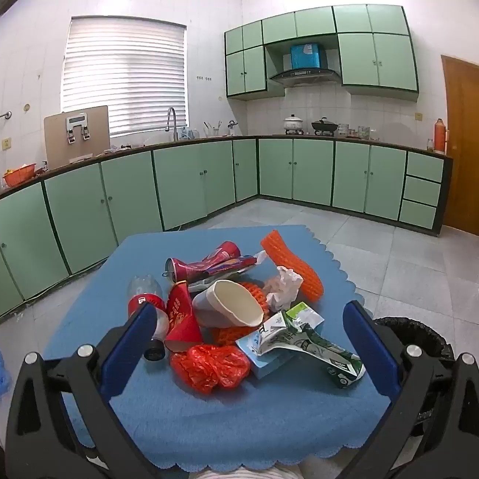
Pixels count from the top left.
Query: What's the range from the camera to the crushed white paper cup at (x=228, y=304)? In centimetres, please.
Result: I'd estimate 25.7 cm.
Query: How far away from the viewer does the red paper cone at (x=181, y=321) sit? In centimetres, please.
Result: Depth: 26.8 cm.
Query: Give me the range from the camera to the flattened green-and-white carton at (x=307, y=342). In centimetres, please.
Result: 22.7 cm or so.
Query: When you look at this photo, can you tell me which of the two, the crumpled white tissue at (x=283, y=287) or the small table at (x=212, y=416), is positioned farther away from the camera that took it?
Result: The crumpled white tissue is deeper.
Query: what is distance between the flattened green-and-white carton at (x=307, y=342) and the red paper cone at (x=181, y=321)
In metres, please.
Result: Best guess: 0.157 m.
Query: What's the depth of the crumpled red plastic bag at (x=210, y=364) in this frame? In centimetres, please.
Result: Looks like 22.0 cm.
